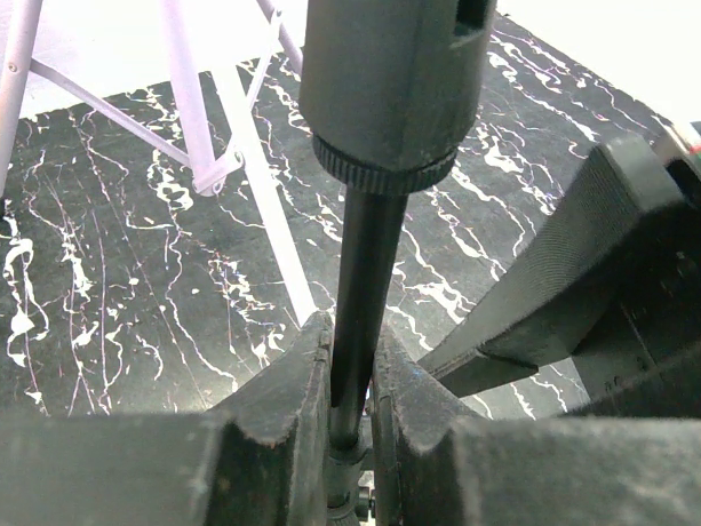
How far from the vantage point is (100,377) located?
1.093 feet

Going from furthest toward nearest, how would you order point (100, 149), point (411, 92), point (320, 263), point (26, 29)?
point (100, 149)
point (320, 263)
point (26, 29)
point (411, 92)

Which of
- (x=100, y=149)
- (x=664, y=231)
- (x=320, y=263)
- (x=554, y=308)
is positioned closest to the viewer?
(x=664, y=231)

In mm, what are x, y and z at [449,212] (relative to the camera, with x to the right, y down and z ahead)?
(92, -46, 452)

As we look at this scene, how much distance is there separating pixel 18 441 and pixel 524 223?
457 millimetres

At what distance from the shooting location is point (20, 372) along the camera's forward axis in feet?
1.090

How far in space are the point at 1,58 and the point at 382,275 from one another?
1.800 ft

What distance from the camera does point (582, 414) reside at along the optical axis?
12.2 centimetres

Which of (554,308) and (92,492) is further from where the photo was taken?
(554,308)

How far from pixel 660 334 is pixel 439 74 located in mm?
100

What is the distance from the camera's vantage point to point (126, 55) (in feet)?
1.747

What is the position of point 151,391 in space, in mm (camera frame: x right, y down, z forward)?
(-132, 86, 329)

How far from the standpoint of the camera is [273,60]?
0.598m

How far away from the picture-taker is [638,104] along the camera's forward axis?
0.587 m

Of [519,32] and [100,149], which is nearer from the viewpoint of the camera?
[100,149]

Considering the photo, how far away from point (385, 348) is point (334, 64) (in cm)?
6.9

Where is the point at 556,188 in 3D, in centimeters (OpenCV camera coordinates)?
(20.3, -7.4, 48.3)

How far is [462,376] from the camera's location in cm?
15.6

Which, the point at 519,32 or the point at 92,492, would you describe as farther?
the point at 519,32

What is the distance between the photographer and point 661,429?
0.106 feet

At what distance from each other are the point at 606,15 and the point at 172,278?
2.065ft

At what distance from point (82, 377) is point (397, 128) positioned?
1.112 feet

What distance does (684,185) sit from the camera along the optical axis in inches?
4.05
